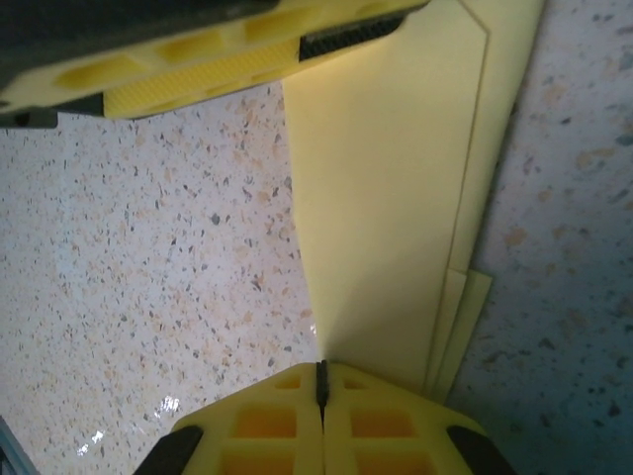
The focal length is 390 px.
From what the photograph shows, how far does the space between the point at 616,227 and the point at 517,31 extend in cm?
3.6

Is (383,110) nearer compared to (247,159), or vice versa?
(383,110)

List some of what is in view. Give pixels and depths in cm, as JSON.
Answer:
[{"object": "paper", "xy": [396, 198], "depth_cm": 8.0}]

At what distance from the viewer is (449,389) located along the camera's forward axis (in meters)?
0.079

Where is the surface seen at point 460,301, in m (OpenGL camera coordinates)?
(0.028, -0.012, -0.076)

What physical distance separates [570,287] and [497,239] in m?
0.014

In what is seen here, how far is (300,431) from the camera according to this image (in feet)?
0.203

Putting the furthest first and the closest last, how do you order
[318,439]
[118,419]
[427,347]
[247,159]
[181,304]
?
[118,419]
[181,304]
[247,159]
[427,347]
[318,439]

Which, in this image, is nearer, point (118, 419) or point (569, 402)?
point (569, 402)

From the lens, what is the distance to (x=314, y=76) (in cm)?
8.8

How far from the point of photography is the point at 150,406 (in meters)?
0.149

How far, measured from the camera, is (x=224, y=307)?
118 millimetres

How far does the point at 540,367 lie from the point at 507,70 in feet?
0.174

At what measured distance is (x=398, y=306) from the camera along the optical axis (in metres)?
0.083

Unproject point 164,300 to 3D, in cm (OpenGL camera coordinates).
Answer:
(-5.4, -2.1, -13.7)

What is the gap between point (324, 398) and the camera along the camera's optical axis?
7.2 centimetres

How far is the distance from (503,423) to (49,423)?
0.790ft

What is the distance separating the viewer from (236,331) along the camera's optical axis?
0.116m
